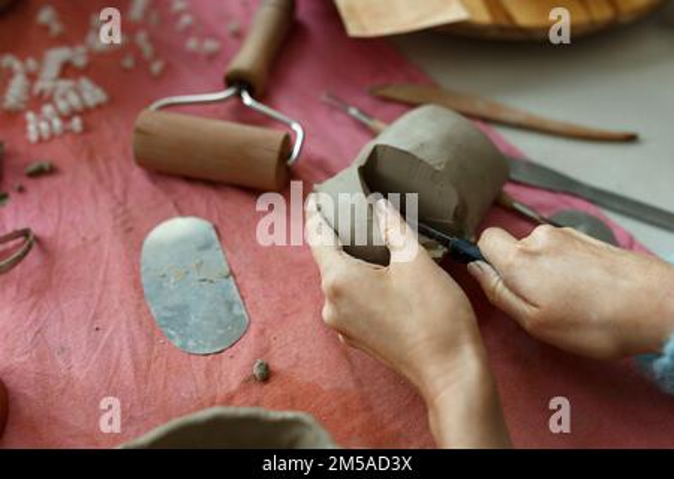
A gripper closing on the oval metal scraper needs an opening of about 2.1 inches.
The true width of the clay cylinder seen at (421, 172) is 2.9 inches.
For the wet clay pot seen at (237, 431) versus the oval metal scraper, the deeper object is the oval metal scraper.
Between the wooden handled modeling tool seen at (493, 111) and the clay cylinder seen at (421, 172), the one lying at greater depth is the wooden handled modeling tool.
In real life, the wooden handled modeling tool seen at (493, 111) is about 7.3 inches long.
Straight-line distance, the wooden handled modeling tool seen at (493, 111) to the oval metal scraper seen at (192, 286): 9.8 inches.
